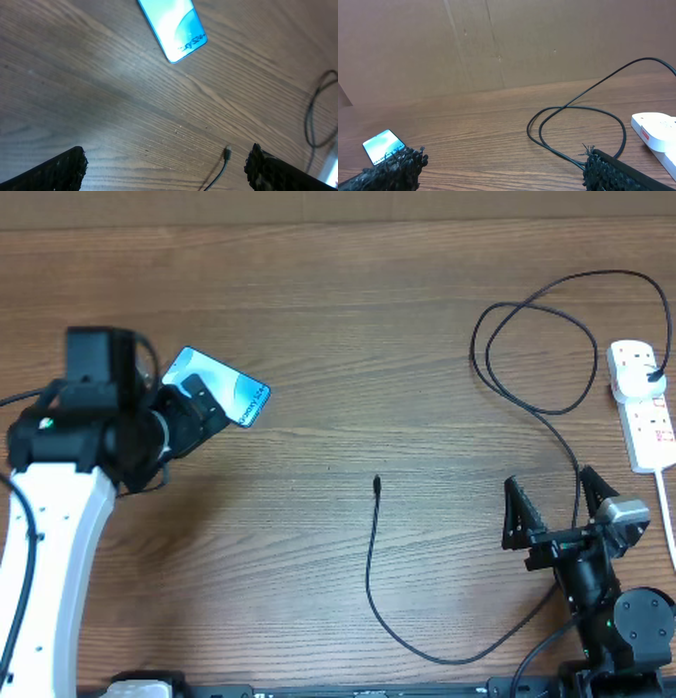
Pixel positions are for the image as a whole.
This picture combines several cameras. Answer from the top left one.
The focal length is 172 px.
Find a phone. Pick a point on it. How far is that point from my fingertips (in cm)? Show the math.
Where the fingertips would meet: at (167, 156), depth ≈ 9.5 cm
Phone: at (173, 29), depth ≈ 25.7 cm
Forward = object depth − fingertip depth = 25.7 − 9.5 = 16.2 cm
Right of the fingertips ≈ 0.7 cm
Down from the fingertips ≈ -13.3 cm
Straight-line distance = √(forward² + right² + down²) = √(16.2² + 0.7² + (-13.3)²) = 21.0 cm
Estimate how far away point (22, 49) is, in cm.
20.4
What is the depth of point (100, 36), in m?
0.231
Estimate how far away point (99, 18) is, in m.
0.227
